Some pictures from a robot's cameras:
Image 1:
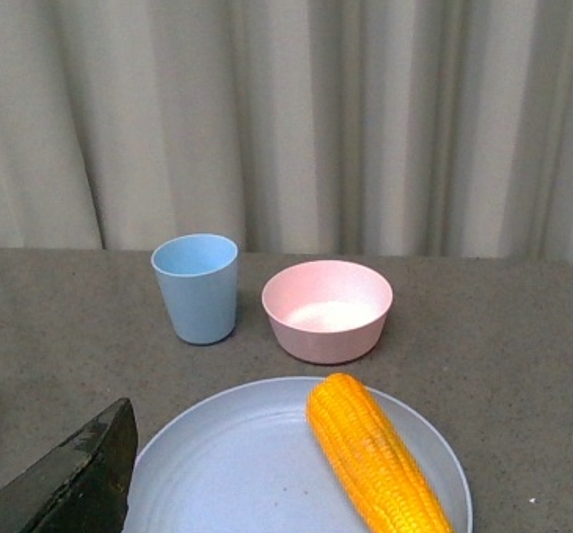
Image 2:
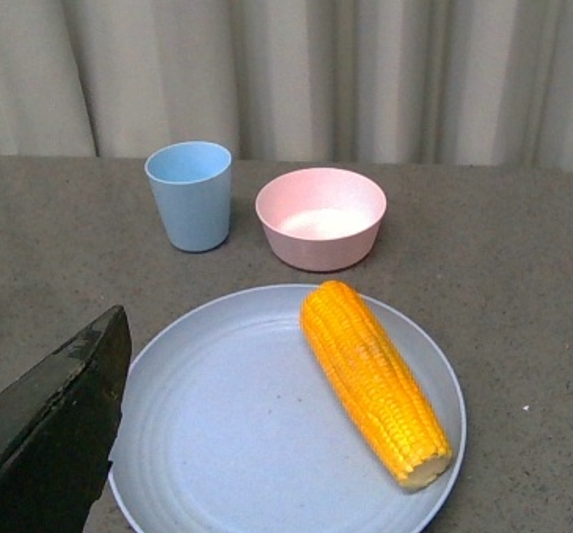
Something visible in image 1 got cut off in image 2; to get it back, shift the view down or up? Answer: up
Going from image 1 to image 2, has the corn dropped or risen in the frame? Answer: risen
